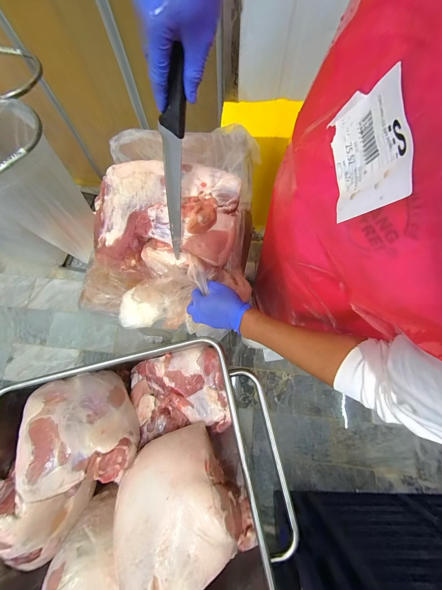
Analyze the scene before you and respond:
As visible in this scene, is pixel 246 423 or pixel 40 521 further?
pixel 246 423

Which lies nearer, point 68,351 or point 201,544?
point 201,544

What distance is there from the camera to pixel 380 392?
29.0 cm

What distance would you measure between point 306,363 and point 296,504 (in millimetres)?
1030

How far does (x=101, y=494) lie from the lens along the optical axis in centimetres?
72.1

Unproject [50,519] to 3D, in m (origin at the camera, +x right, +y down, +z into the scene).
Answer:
(-0.411, 0.540, 0.575)

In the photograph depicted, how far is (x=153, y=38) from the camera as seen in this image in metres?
0.242

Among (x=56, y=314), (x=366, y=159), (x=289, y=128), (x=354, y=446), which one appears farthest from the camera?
(x=56, y=314)

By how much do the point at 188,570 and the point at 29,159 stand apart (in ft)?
3.726

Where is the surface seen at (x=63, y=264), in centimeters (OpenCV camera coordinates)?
(-92.8, -17.8, 140.6)

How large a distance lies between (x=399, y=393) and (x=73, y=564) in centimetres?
79.0

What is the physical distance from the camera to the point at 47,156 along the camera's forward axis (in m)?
0.835

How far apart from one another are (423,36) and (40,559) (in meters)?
1.055

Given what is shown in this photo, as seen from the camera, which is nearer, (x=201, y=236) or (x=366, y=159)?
(x=366, y=159)

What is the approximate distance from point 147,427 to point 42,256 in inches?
45.39

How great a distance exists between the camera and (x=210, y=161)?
0.731 metres

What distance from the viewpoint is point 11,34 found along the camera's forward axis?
4.553ft

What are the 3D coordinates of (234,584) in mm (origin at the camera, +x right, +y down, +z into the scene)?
(35, 745, 613)

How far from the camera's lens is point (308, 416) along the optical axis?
3.972 feet

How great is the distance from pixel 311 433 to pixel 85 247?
4.815 ft

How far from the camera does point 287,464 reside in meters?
1.142

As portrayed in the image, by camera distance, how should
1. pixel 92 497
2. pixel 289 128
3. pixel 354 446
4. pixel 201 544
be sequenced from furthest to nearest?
pixel 354 446, pixel 289 128, pixel 92 497, pixel 201 544

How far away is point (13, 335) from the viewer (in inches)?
50.98
